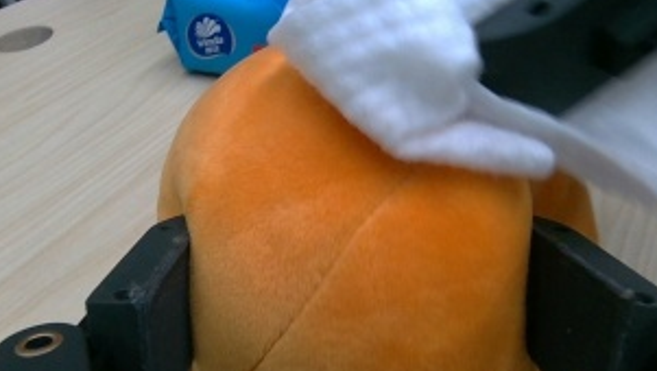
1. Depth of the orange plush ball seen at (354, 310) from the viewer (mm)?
It's about 70 mm away.
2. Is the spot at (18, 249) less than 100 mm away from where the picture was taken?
Nope
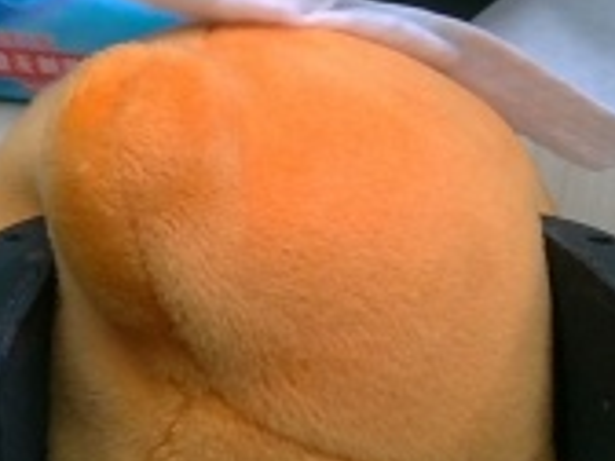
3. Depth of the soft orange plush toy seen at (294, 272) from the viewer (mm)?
It's about 77 mm away.
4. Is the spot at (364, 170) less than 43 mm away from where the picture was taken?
Nope
